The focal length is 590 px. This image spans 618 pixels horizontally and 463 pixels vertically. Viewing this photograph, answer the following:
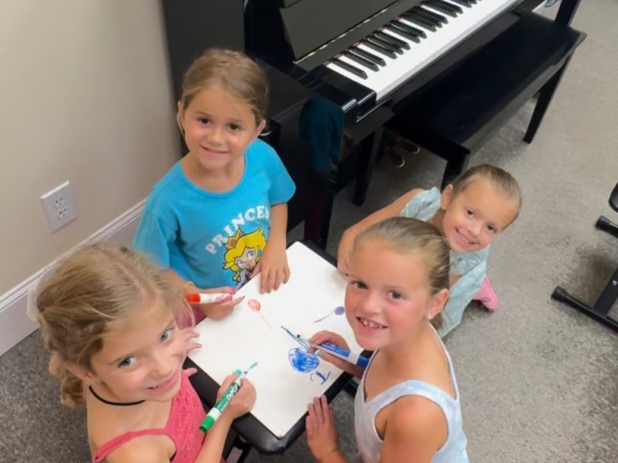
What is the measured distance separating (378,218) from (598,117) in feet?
5.58

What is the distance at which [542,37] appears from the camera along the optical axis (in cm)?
209

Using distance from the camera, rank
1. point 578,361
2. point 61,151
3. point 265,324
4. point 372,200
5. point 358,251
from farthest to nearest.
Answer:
point 372,200, point 578,361, point 61,151, point 265,324, point 358,251

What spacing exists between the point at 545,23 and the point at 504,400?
1.35m

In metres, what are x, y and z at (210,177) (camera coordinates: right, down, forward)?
(-0.21, -0.11, 1.23)

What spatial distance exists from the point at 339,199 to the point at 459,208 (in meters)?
0.93

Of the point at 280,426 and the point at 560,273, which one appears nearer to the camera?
the point at 280,426

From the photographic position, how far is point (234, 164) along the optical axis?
127 centimetres

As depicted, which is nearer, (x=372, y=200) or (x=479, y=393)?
(x=479, y=393)

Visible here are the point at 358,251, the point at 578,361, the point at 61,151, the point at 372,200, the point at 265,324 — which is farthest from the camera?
the point at 372,200

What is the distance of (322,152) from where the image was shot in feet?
4.85

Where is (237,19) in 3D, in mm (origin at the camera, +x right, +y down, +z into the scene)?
(-164, -491, 1361)

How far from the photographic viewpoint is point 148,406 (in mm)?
942

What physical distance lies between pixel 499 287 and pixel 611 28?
6.70 ft

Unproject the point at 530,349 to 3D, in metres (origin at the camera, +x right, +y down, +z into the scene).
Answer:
(0.68, 0.36, 1.82)

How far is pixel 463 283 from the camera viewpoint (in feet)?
5.02

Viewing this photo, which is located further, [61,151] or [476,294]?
[476,294]

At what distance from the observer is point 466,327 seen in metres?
1.85

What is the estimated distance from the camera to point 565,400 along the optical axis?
171cm

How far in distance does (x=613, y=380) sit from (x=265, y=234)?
45.8 inches

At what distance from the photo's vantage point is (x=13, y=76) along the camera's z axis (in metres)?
1.30

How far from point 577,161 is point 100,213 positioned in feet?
6.15

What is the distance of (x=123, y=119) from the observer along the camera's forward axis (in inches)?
63.1
